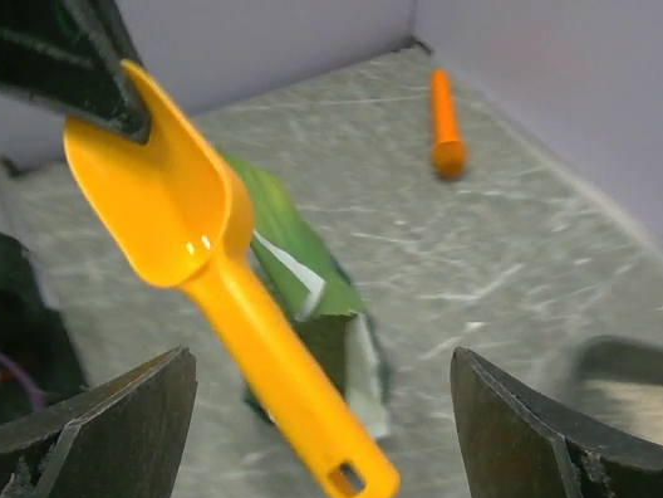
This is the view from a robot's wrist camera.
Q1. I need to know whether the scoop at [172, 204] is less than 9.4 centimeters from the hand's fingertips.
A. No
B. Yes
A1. A. No

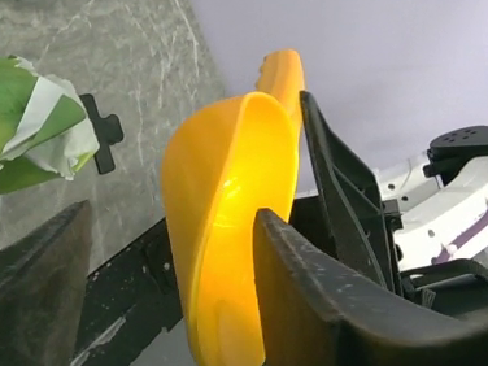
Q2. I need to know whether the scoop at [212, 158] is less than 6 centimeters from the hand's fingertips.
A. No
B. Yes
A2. B. Yes

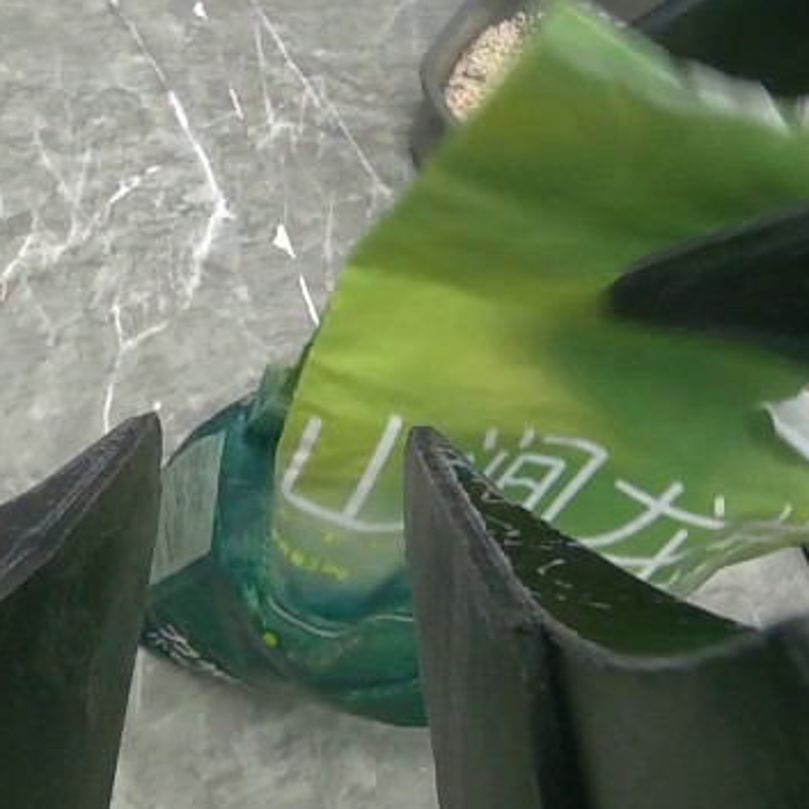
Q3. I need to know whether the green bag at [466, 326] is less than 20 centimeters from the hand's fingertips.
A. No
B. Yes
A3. B. Yes

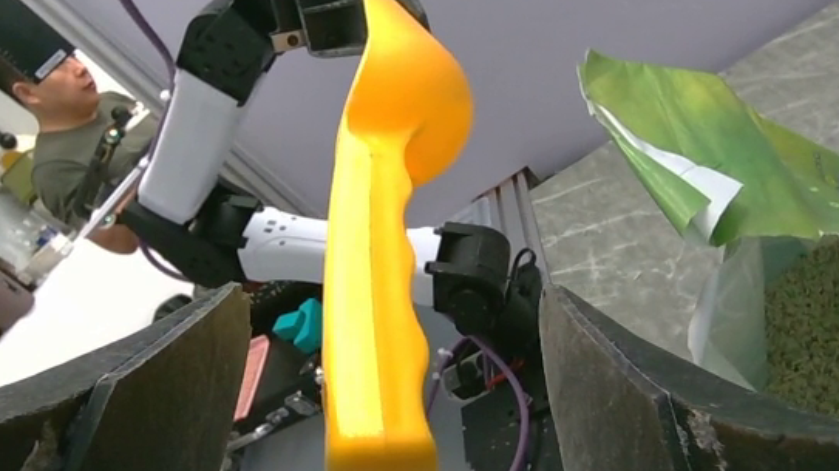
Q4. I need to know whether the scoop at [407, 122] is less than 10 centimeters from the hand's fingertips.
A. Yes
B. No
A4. A. Yes

